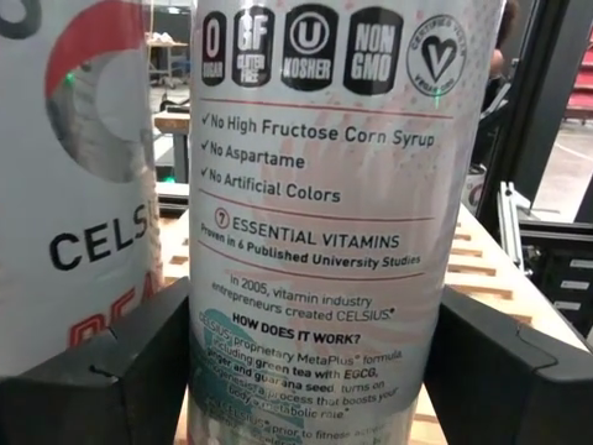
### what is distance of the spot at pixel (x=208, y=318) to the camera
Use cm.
Close to 8 centimetres.

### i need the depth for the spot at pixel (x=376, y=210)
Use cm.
I'd say 7 centimetres.

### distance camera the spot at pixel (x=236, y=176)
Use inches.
It's 3 inches away.

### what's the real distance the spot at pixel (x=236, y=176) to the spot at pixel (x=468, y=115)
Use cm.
~4 centimetres

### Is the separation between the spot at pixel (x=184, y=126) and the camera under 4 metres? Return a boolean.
true

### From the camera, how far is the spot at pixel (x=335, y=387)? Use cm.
7 centimetres.

